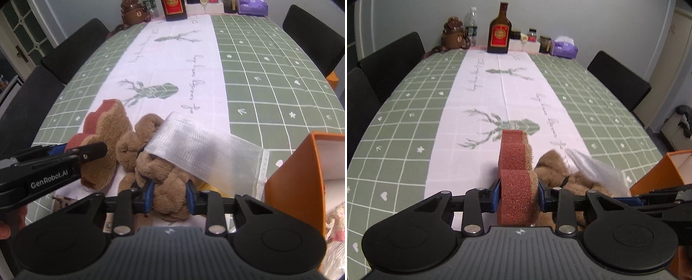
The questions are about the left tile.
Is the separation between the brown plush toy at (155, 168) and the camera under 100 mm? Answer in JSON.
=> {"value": false}
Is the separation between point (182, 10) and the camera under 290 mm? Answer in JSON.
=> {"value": false}
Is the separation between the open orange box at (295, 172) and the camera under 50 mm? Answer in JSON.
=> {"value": false}
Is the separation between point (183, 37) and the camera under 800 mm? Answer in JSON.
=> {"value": true}
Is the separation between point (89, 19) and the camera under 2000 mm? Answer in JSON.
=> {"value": true}
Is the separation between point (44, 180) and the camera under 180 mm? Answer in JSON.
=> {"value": true}
